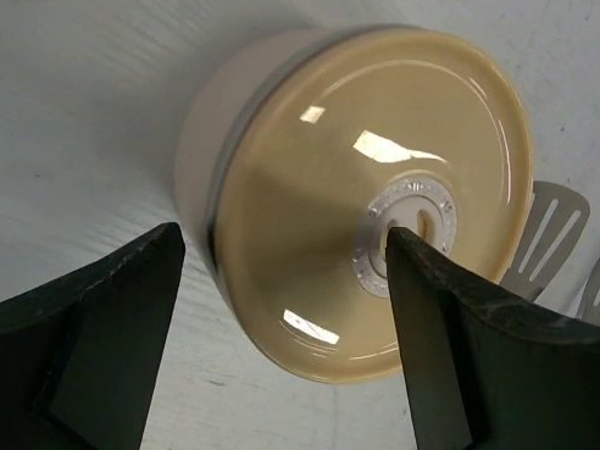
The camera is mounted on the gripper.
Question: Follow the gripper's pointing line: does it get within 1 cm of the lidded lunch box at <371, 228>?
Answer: no

